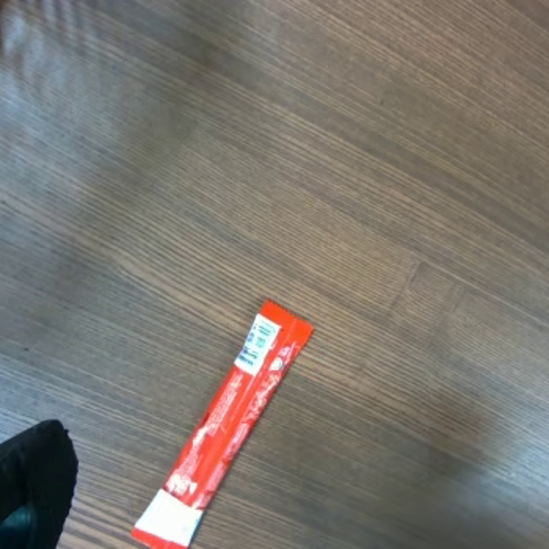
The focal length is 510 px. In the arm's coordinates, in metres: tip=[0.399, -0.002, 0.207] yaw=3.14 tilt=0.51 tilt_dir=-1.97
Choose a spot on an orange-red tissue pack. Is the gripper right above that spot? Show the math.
Orange-red tissue pack: at (281, 331)
Where the gripper would land: (249, 327)
Error right in the image ~ 0.019 m
Error up in the image ~ -0.003 m
Image right, in the arm's axes = (cos(yaw), sin(yaw)) = (cos(3.14), sin(3.14)) = (-1.000, 0.002)
Image up, in the arm's axes = (-sin(yaw), cos(yaw)) = (-0.002, -1.000)
Move = error right * image right + error up * image up = 0.019 * (-1.000, 0.002) + (-0.003) * (-0.002, -1.000) = (-0.019, 0.003) m
Target = tip + move = (0.399, -0.002) + (-0.019, 0.003) = (0.380, 0.001) m
Length of the move = sqrt((-0.019)**2 + 0.003**2) = 0.019 m
Lined up (within 0.02 m)? 0.019 < 0.02, so yes
